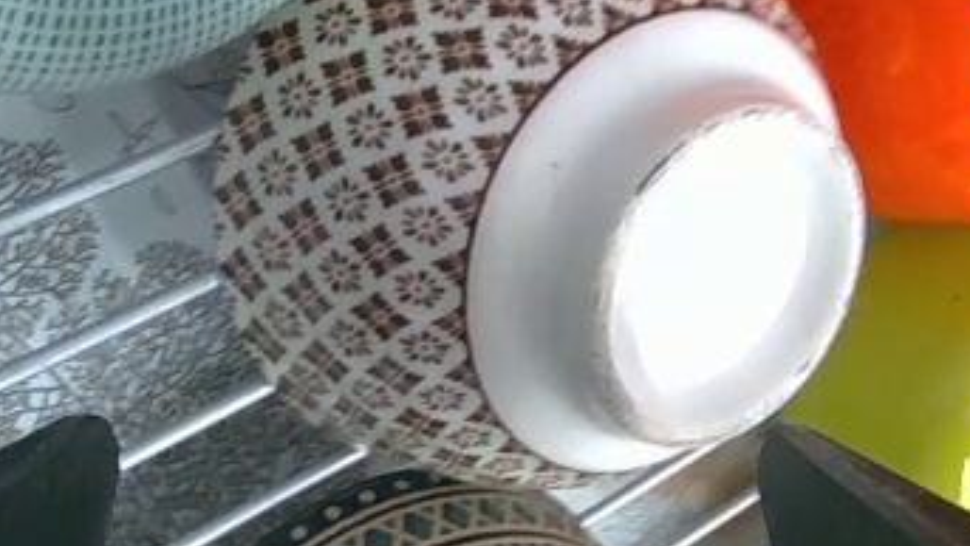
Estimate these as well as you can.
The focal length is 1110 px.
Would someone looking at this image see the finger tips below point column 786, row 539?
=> no
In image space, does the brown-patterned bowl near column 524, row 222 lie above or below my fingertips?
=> above
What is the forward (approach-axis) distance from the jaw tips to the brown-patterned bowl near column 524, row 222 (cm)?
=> 2.5 cm
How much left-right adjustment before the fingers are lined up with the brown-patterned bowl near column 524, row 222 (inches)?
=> right: 0.5 in
